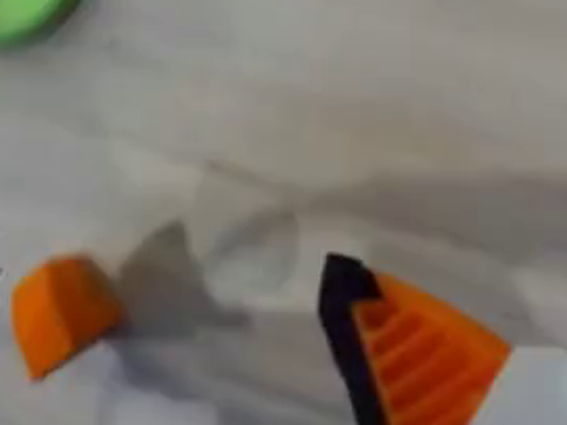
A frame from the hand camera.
distance camera to the spot at (258, 38):
346mm.
the spot at (227, 409) depth estimate:
344mm.
closer one (the spot at (409, 340), the spot at (383, 172)):
The spot at (409, 340).
the spot at (509, 17) camera range:
345mm.
camera depth of the spot at (51, 204):
346mm.
the spot at (524, 202) depth estimate:
343mm.
